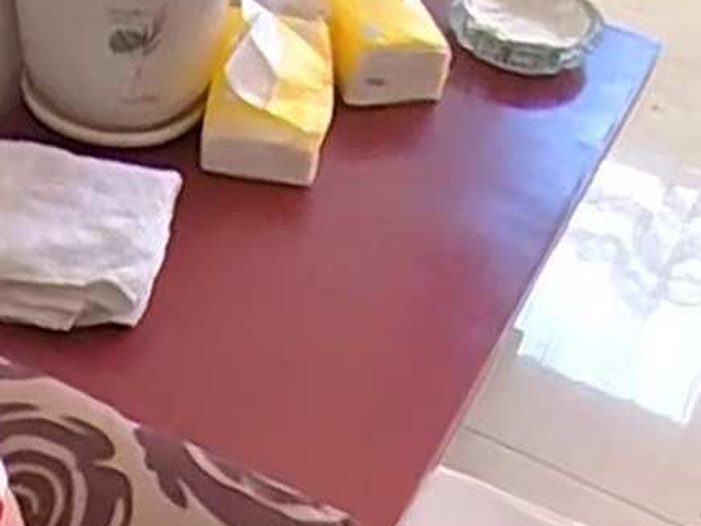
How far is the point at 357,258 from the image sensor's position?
921 mm

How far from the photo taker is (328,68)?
1032 mm

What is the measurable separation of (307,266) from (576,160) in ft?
0.773

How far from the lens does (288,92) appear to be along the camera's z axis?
927 millimetres

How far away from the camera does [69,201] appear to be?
83.1 cm

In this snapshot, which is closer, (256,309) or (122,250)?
(122,250)

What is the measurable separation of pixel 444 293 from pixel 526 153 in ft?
0.542

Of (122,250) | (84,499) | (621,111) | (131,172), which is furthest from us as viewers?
(621,111)

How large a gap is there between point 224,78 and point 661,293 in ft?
6.992

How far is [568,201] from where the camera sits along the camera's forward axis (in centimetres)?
93.9

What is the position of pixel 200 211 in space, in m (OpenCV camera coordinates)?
(-0.121, -0.042, 0.951)

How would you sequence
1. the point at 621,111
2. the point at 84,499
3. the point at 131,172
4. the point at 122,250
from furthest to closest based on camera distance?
1. the point at 621,111
2. the point at 131,172
3. the point at 122,250
4. the point at 84,499

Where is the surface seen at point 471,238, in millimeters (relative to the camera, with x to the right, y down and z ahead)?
(93, -18, 920)

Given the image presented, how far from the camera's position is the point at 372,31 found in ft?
3.381

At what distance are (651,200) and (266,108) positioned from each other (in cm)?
182.6

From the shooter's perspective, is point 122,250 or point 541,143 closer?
point 122,250

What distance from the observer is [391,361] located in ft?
2.951

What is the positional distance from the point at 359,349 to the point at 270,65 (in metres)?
0.242

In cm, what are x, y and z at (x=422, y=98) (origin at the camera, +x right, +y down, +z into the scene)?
(5.8, -13.5, 98.7)

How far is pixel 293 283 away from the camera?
0.925 meters

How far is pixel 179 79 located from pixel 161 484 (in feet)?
1.396

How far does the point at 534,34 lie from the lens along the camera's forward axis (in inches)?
41.83

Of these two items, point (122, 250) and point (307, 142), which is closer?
point (122, 250)
